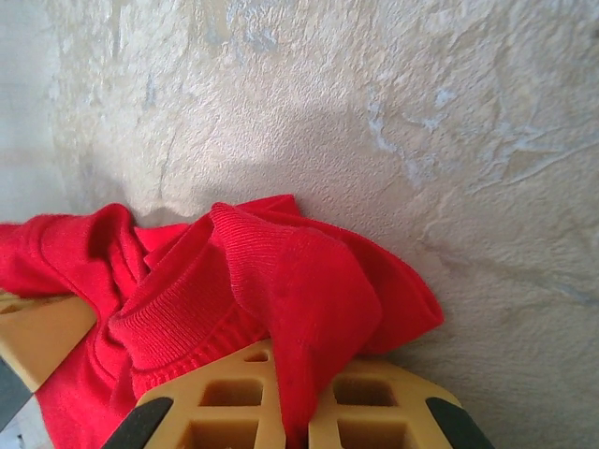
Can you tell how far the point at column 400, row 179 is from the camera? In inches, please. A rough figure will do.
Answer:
3 inches.
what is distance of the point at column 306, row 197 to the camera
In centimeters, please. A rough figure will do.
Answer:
9 centimeters.
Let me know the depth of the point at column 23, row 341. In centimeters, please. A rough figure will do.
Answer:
15 centimeters.
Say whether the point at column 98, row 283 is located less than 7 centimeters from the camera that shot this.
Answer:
No.
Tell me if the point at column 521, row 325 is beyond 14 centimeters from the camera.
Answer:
No.
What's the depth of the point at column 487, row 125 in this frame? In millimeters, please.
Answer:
59 millimeters.
